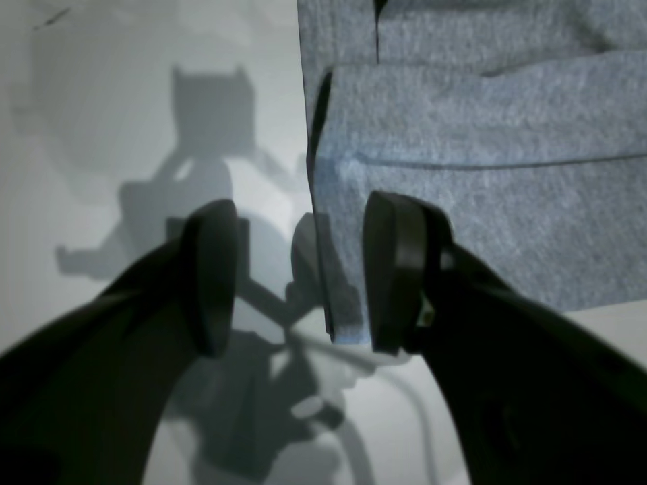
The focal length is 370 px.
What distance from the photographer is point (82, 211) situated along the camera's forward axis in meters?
0.189

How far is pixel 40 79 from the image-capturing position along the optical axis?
18.8 cm

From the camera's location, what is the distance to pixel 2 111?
18.9cm

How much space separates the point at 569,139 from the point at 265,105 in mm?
161

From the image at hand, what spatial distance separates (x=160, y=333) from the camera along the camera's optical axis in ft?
0.250

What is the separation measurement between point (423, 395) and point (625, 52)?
0.680ft

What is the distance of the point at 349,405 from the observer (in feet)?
0.632

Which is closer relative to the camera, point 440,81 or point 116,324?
point 116,324

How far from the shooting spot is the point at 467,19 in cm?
19.2

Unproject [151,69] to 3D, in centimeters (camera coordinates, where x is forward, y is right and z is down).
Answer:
(18.8, -8.9, -9.0)

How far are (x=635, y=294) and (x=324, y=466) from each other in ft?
0.624

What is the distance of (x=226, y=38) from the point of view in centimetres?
18.7

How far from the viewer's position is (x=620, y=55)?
0.193 metres

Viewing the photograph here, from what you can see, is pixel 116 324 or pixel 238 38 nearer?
pixel 116 324

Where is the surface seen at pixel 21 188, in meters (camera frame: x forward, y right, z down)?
(0.189, -0.162, -0.029)

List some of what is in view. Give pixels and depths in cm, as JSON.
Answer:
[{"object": "table", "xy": [7, 135], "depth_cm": 18.9}]

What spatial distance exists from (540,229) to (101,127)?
0.240 m
